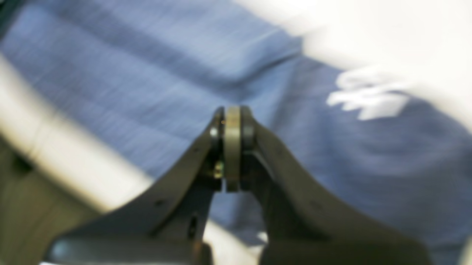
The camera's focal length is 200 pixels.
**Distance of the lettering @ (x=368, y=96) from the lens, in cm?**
I'd say 17.3 cm.

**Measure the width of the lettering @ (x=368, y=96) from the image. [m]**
roughly 0.060 m

